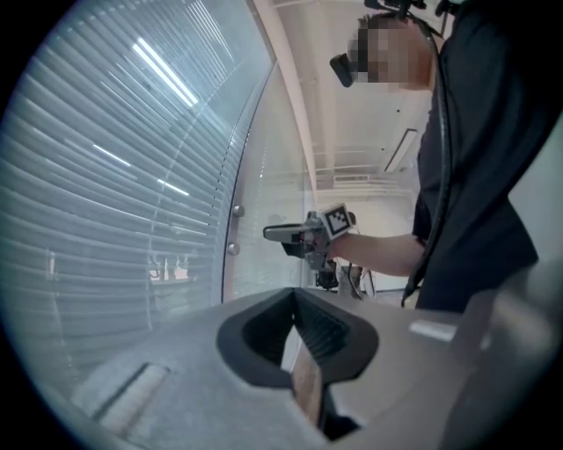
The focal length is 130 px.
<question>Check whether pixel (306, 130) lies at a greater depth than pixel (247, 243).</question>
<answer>yep</answer>
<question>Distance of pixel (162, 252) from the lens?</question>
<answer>6.9 inches</answer>
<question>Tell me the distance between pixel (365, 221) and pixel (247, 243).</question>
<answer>141.2 inches</answer>
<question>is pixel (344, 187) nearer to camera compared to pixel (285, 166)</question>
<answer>nope</answer>
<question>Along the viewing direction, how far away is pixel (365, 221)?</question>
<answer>126.5 inches</answer>
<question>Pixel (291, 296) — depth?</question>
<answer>3.8 inches</answer>
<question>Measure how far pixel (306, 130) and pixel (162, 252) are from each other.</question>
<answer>91.7 inches</answer>
